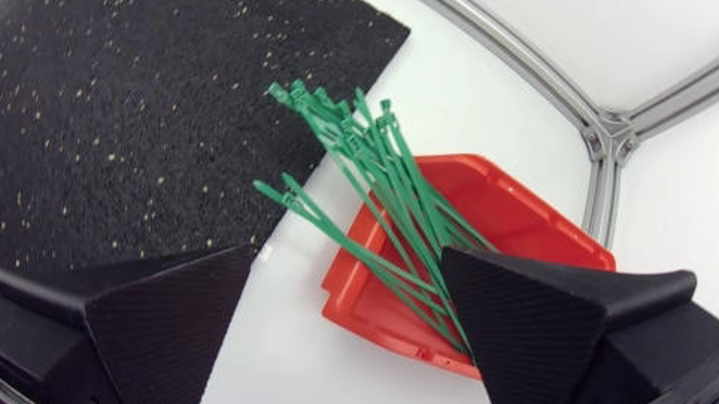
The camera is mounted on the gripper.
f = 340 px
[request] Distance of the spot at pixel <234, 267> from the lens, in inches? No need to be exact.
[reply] about 4 in
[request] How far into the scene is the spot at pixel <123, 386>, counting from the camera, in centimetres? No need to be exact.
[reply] about 5 cm
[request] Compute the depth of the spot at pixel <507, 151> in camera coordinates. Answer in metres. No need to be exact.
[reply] about 0.40 m
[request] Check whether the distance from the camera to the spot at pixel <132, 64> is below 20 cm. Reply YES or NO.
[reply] NO
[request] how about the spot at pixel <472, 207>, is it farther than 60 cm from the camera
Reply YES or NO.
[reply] NO
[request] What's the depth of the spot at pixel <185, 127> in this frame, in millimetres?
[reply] about 281 mm
